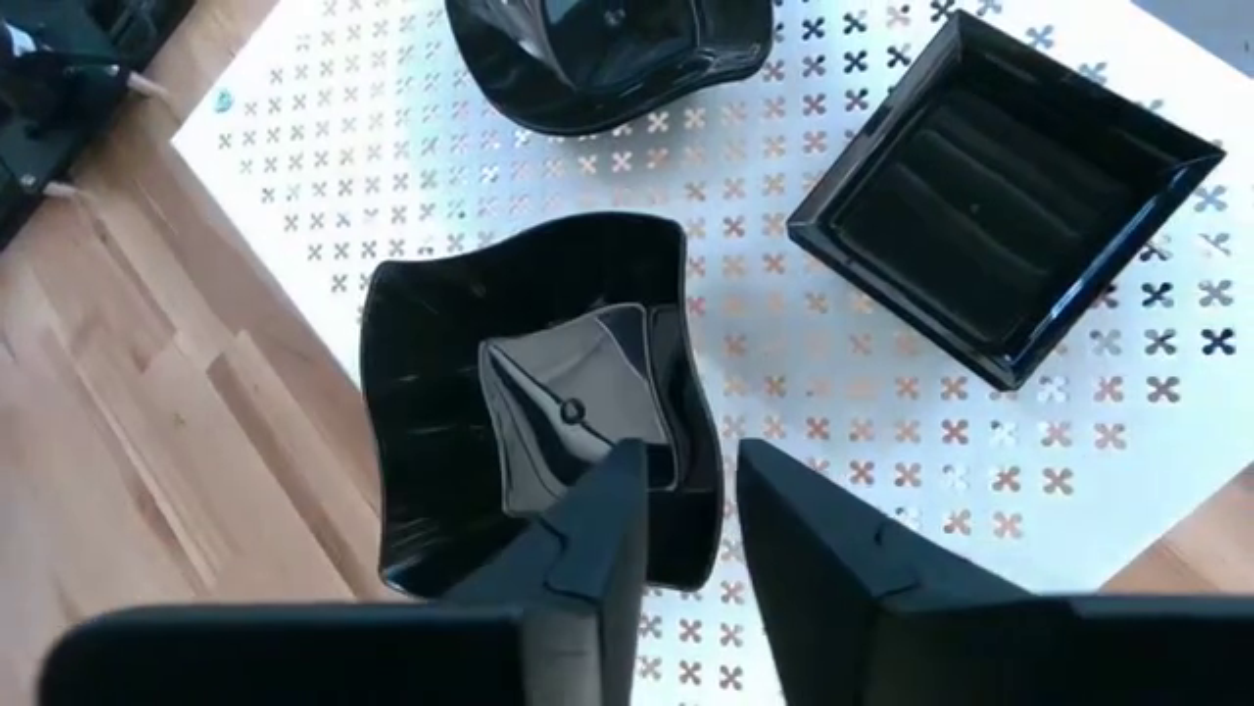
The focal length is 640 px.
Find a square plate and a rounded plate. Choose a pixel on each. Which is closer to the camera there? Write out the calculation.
Square plate: pixel (1010, 197), depth ≈ 14.9 cm
Rounded plate: pixel (596, 48), depth ≈ 18.0 cm
Compare the depths: 14.9 < 18.0
Closer: square plate
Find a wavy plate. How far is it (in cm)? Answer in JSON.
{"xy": [530, 393], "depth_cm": 17.9}
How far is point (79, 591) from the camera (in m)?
0.447
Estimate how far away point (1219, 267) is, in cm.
14.7
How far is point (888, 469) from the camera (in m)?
0.164
